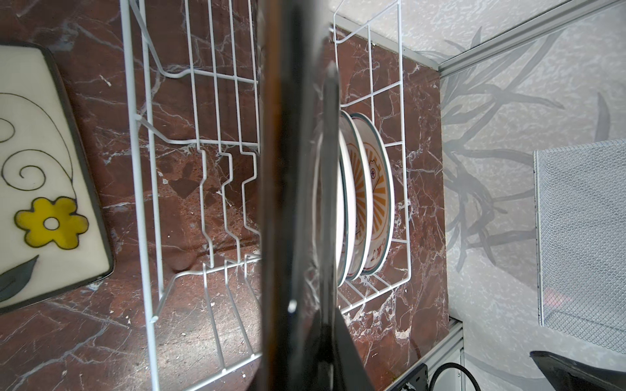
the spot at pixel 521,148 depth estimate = 54.8 cm
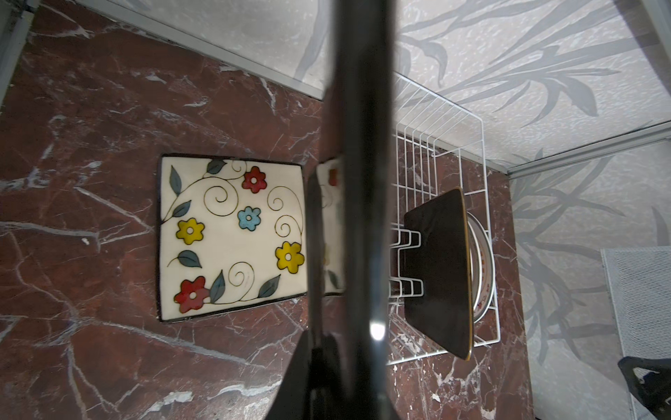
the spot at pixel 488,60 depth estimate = 43.3 cm
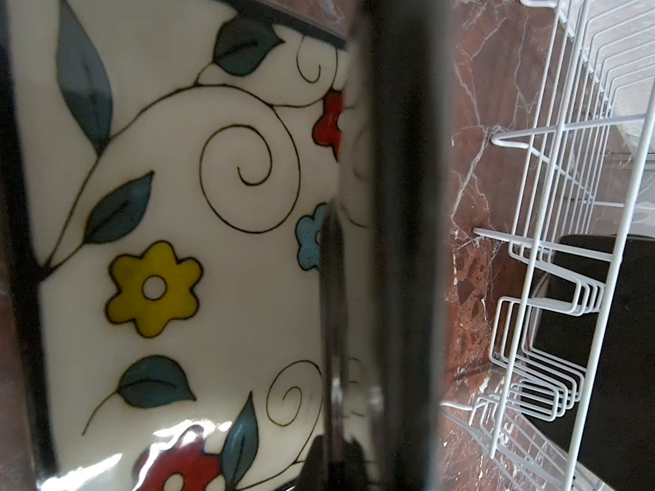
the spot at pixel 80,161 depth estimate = 11.7 cm
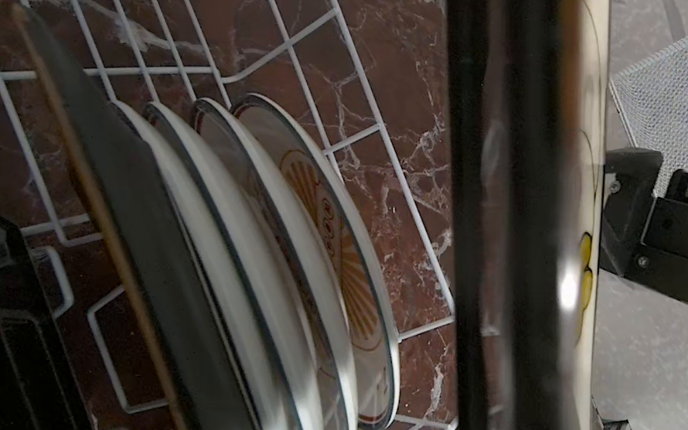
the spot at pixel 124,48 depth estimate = 41.7 cm
